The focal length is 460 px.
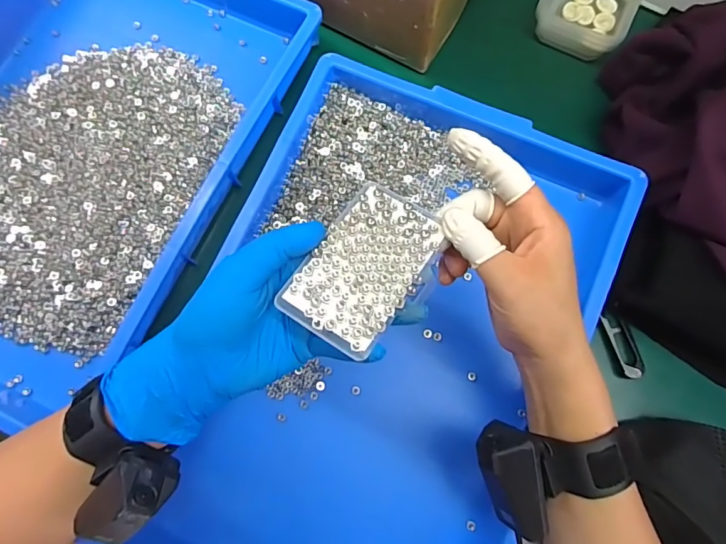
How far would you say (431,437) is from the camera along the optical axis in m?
0.37

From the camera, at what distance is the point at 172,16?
46.3cm

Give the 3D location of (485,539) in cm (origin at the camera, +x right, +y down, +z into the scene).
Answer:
(9.2, 20.1, 34.7)

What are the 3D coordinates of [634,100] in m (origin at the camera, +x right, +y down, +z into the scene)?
(0.237, -0.150, 0.404)

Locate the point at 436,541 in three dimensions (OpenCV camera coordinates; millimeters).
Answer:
(55, 203, 349)

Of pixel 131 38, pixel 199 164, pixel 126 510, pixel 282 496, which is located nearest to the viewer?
pixel 126 510

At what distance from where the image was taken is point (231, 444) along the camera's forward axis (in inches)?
14.47

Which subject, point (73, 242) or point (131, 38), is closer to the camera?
point (73, 242)

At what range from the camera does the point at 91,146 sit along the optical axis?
1.357ft

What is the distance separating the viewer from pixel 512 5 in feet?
1.60

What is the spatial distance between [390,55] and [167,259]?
0.28m

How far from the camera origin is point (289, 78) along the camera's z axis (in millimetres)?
424

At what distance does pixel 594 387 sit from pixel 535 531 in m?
0.10

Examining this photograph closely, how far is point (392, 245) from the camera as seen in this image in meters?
0.26

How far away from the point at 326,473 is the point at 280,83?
1.086ft

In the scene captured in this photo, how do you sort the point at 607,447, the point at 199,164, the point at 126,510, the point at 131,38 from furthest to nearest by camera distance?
the point at 131,38, the point at 199,164, the point at 607,447, the point at 126,510

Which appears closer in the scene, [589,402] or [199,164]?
[589,402]

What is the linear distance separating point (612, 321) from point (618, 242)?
74 millimetres

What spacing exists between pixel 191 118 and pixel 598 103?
39.4 cm

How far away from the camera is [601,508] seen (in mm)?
273

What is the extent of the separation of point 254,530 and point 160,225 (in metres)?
0.26

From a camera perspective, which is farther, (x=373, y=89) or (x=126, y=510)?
(x=373, y=89)

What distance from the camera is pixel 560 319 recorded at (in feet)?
0.83
